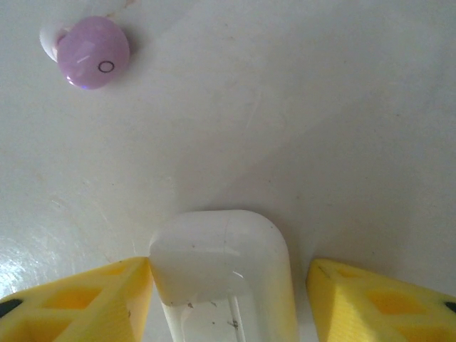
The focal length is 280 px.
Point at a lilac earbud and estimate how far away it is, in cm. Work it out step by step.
Position in the image: (94, 51)
Endpoints: (65, 77), (120, 28)
Span in the image = sqrt((120 - 65)^2 + (77 - 28)^2) = 74 px
Physical span: about 2.0 cm
Distance = focal length * physical span / span in the image = 280 * 2.0 / 74 = 7.6 cm
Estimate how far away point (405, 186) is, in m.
0.07
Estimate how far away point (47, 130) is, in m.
0.10
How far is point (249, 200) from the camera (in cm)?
8.8
